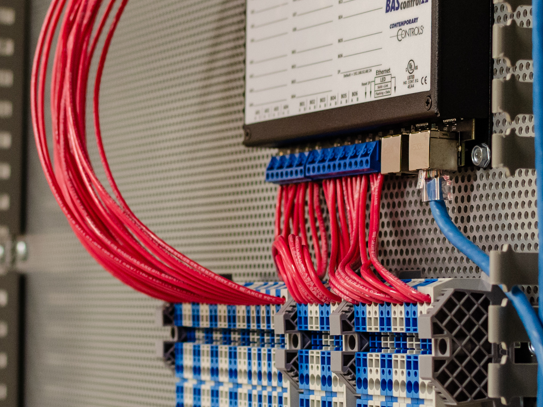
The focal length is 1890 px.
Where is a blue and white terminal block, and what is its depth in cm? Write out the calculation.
Pixel: (341, 367)
Opposite edges: (166, 359), (487, 375)
Apparent span = √((487 - 166)² + (375 - 359)²) = 321 px
True span ≈ 16.7 cm
Depth = focal length × true span / apparent span = 1890 × 16.7 / 321 = 98.3 cm
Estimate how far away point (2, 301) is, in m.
1.315
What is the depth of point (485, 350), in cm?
94.7
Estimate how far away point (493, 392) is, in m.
0.934
